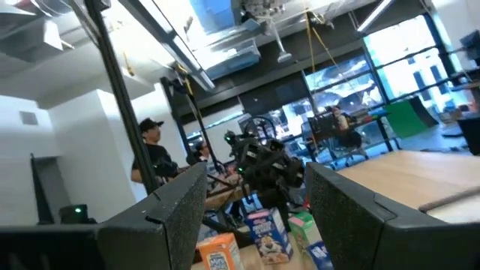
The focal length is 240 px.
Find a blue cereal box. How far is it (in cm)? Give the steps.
Position in the image: (264, 221)
Edge pixels: (256, 243), (286, 231)
Apparent size = √((286 − 256)² + (243 − 231)²) = 32 px
Physical size ≈ 8.0 cm
Depth = focal length × physical size / apparent size = 240 × 8.0 / 32 = 60.0 cm
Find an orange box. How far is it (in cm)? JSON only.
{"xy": [217, 247], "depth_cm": 51.9}
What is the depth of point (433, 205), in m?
0.229
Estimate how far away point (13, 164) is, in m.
2.794
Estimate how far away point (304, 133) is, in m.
4.659
